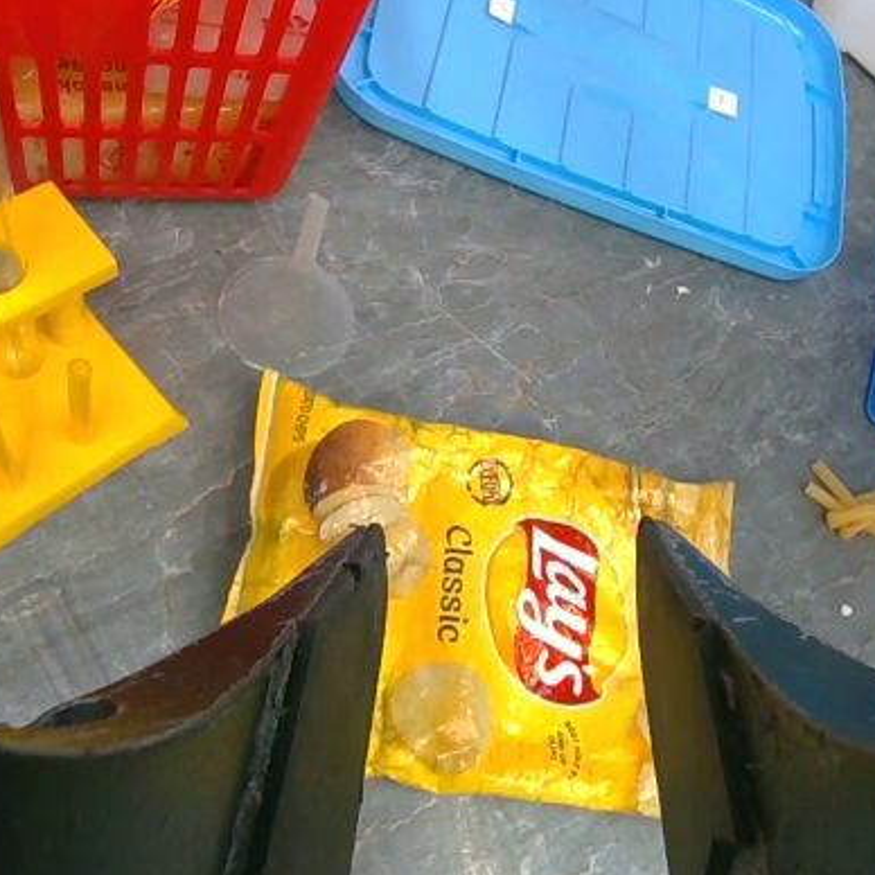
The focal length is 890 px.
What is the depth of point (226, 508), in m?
0.383
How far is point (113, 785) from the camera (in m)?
0.049
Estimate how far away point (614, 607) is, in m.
0.424
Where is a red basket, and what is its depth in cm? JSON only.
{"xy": [188, 93], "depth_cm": 34.2}
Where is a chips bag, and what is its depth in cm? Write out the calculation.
Pixel: (510, 688)
Edge pixels: (419, 785), (502, 437)
Apparent span = √((502 − 419)² + (785 − 437)²) = 358 px
Real span ≈ 16.1 cm
Distance from the camera = focal length × real span / apparent span = 890 × 16.1 / 358 = 40.0 cm
